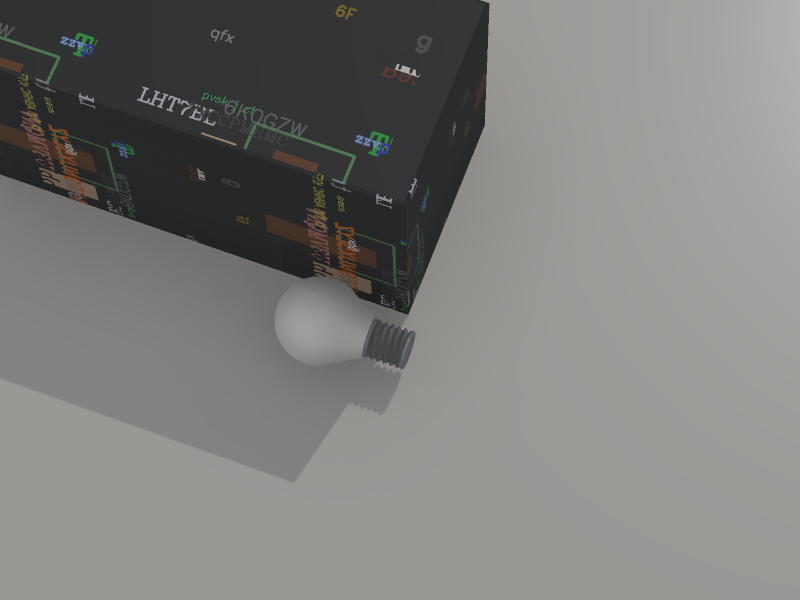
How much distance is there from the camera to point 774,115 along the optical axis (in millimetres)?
809

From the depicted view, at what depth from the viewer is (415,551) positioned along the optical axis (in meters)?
0.759

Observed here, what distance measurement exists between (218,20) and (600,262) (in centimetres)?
13.8

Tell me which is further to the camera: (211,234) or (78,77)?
(211,234)

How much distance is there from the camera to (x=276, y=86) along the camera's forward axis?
0.728m

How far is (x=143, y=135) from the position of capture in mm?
736

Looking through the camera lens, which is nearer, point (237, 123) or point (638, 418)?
point (237, 123)

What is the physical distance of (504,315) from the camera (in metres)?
0.786

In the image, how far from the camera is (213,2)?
2.421ft

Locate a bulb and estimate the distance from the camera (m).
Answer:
(336, 326), 0.760 m

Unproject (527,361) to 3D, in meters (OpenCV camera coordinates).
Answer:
(0.037, 0.018, 0.780)

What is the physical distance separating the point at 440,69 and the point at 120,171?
101 millimetres

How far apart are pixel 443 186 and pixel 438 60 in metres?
0.050

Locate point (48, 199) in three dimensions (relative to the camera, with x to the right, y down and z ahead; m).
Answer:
(-0.104, -0.030, 0.801)

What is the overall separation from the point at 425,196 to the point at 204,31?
0.075 meters

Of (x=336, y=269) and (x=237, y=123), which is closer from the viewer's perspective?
(x=237, y=123)

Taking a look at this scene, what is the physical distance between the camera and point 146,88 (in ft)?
2.389

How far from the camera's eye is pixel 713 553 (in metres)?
0.758
